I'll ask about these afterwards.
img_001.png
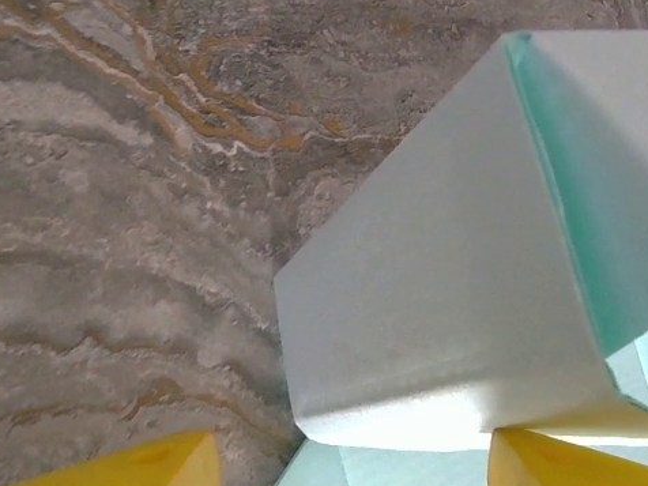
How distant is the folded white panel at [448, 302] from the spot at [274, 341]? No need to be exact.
78 mm.
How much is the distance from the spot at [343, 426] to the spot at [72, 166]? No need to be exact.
92 mm.
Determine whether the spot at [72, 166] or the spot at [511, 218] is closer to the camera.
The spot at [511, 218].
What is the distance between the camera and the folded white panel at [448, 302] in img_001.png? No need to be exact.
82 mm.
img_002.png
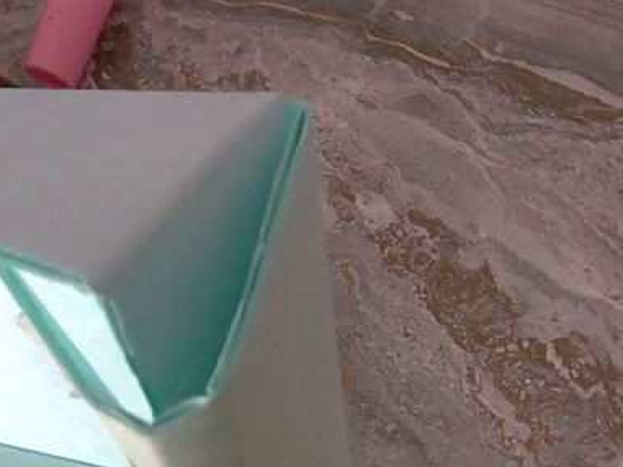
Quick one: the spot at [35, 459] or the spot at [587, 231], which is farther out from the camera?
The spot at [587, 231].
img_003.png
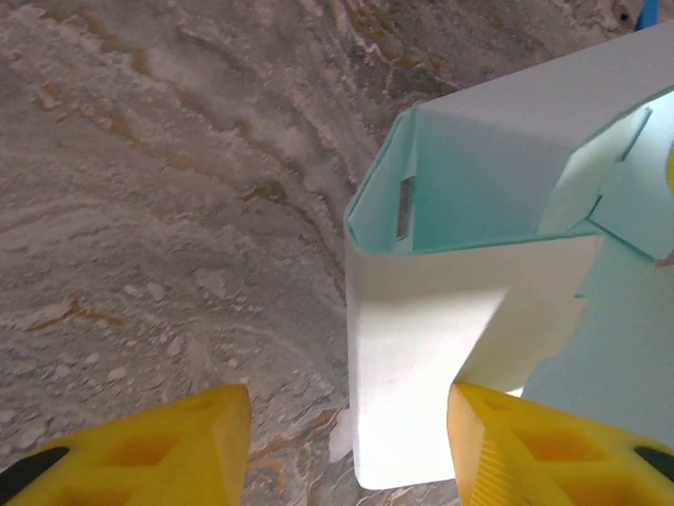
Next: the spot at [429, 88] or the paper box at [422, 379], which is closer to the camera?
The paper box at [422, 379].
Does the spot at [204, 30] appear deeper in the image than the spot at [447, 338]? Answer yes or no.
Yes.
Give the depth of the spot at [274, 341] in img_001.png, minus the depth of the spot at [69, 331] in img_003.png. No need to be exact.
45 mm.
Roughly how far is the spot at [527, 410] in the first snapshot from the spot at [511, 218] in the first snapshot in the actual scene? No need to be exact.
30 mm.
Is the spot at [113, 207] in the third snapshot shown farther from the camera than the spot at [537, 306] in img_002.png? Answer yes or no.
No.
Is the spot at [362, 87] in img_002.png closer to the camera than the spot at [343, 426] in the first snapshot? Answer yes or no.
No.
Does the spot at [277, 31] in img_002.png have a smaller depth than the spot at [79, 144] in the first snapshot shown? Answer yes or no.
No.
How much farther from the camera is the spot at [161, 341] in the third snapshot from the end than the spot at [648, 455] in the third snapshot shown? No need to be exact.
76 mm.
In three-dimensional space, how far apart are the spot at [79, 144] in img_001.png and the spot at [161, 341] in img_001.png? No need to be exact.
53 mm.
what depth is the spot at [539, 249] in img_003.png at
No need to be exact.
73 mm.
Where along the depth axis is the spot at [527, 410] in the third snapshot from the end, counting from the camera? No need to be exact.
78 mm.
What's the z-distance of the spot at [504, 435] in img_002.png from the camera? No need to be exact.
214 mm.
